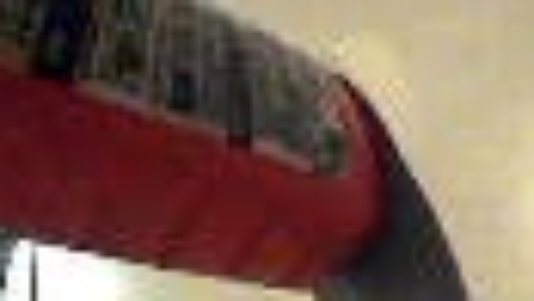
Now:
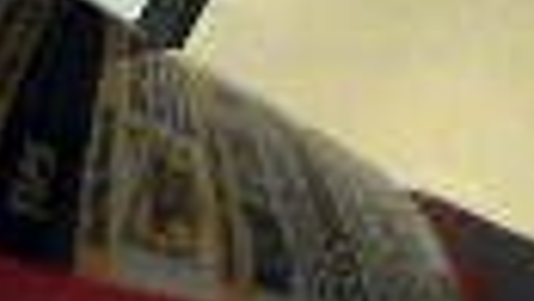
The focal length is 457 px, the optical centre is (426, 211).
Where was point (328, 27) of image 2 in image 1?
out of view
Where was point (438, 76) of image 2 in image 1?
out of view
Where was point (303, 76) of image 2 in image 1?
out of view
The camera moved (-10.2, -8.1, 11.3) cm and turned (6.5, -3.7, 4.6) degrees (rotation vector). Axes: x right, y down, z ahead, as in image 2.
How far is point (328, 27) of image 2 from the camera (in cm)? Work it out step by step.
In image 1: out of view, so can't triangulate
Depth by eye ~ 23.7 cm
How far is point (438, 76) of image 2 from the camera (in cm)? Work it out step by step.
In image 1: out of view, so can't triangulate
Depth by eye ~ 16.5 cm
